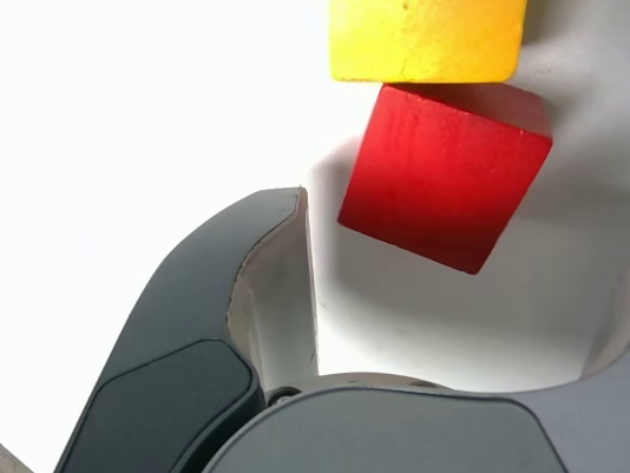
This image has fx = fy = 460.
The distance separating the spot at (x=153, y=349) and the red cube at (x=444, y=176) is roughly 7.6cm.
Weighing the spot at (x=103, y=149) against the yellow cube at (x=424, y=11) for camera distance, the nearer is the yellow cube at (x=424, y=11).
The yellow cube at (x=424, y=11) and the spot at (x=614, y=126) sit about 7.2cm from each other.
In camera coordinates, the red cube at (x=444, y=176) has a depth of 11.2cm.
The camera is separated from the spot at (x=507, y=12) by 9.2cm.
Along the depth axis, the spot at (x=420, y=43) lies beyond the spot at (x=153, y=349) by 2.5cm.
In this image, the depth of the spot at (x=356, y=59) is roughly 10.4cm.
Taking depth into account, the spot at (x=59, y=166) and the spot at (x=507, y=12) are 19.1cm apart.
